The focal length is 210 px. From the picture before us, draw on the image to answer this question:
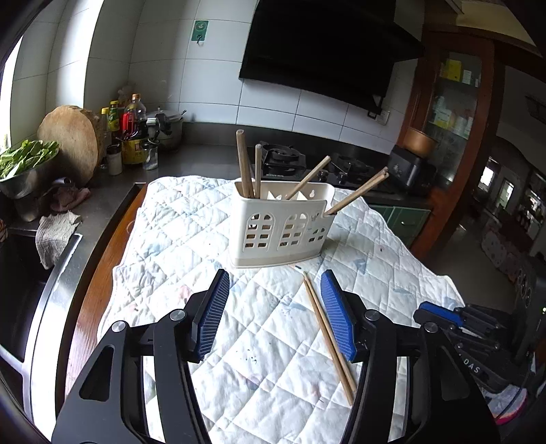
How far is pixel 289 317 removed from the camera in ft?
1.005

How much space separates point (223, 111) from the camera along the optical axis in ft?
3.319

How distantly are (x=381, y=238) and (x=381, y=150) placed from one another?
111.5cm

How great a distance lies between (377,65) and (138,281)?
1474mm

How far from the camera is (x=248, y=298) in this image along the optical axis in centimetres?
32.3

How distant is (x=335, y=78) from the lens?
94.3 cm

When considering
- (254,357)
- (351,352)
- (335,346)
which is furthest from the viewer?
(335,346)

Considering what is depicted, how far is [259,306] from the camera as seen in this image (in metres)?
0.315

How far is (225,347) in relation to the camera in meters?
0.245

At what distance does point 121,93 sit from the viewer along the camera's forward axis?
0.658 meters

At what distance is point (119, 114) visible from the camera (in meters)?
0.627

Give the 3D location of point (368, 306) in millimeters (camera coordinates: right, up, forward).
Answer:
(175, -161, 345)

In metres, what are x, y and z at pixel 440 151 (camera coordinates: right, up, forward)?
(1.131, 0.472, 1.053)

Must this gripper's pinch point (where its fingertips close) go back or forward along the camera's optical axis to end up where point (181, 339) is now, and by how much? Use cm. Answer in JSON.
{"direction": "back", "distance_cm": 6.4}

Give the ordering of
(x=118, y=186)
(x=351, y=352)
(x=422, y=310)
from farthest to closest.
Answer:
(x=118, y=186), (x=422, y=310), (x=351, y=352)

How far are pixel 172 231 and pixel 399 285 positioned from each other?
52.2 centimetres

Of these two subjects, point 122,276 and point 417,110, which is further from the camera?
point 417,110

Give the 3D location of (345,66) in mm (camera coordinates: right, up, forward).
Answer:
(393, 865, 899)

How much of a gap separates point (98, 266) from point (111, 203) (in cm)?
26.3

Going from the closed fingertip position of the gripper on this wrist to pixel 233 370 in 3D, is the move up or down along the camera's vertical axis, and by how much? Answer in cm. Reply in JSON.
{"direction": "down", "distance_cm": 15.8}

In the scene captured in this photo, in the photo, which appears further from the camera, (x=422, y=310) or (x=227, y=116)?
(x=227, y=116)

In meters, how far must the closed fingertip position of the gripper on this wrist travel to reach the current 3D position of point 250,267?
0.260

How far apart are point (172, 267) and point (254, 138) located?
957 mm

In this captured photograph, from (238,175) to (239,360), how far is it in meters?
0.667

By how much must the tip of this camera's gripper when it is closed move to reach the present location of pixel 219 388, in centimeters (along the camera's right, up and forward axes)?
(-6.9, -17.3, 6.2)

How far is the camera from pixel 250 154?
3.300ft

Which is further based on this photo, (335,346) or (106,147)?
(106,147)
